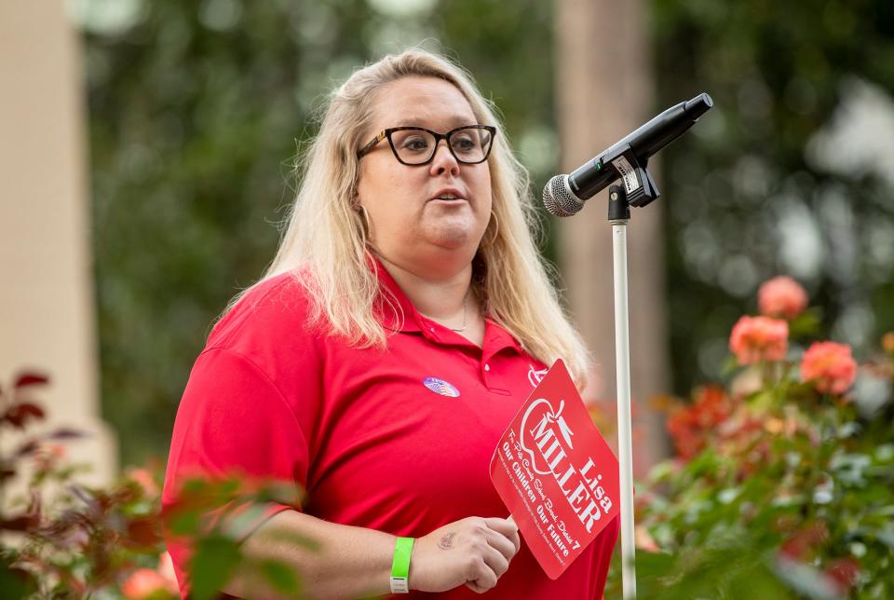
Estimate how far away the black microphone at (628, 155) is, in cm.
419.5
